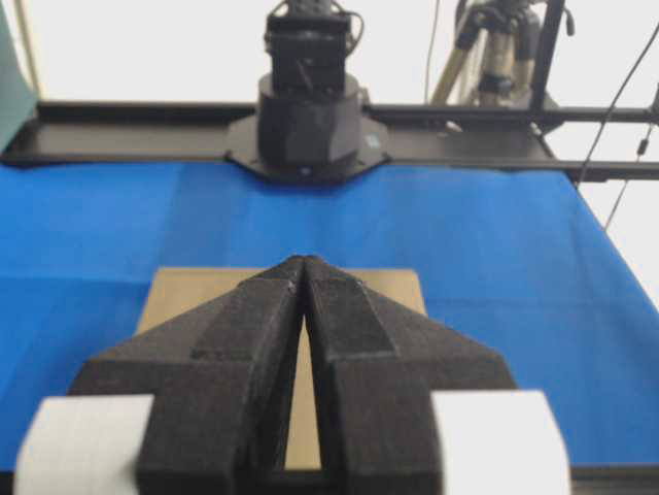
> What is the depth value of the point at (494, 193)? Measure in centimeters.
It's about 74.8 cm away.
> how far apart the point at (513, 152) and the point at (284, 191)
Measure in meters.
Estimated: 0.306 m.
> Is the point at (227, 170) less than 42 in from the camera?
yes
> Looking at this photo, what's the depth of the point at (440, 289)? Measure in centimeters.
I'd estimate 58.5 cm.
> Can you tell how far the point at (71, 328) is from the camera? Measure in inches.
21.1 in from the camera.
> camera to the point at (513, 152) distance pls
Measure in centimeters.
Depth: 83.6 cm.
